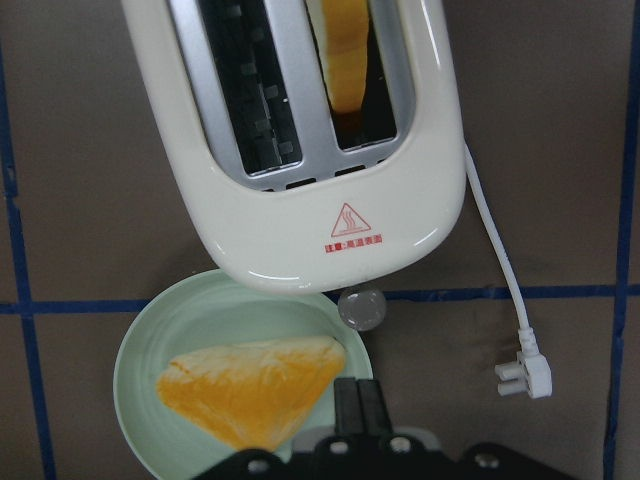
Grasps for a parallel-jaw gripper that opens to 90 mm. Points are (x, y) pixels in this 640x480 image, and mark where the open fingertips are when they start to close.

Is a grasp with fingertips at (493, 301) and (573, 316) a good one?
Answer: No

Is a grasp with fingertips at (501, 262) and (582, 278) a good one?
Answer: No

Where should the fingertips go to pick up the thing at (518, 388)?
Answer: [[503, 344], [550, 342]]

